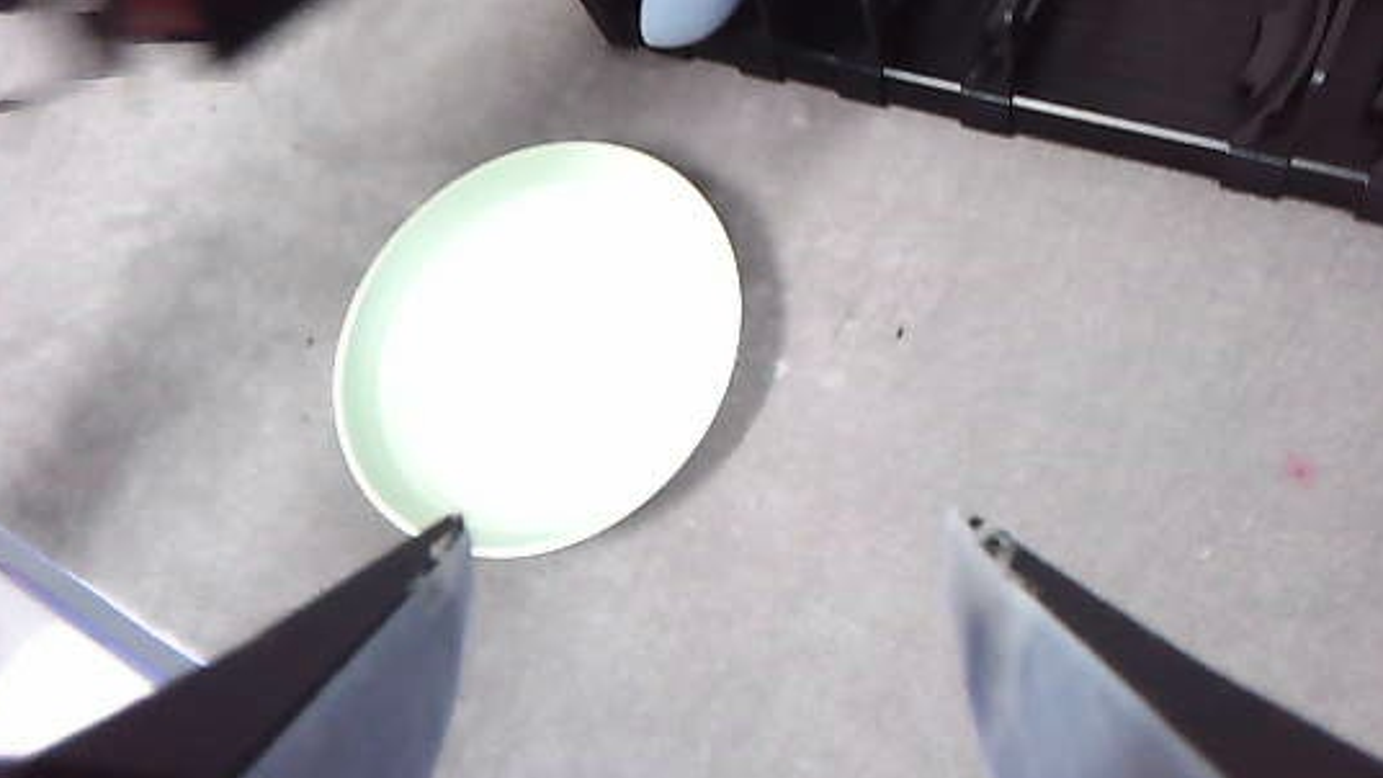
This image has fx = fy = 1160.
Width across the green plate at <542, 336>, please.
[A] 20 cm
[B] 12 cm
[A] 20 cm
Guess how far the green plate at <542, 336> is from the lens.
[A] 55 cm
[B] 25 cm
[A] 55 cm
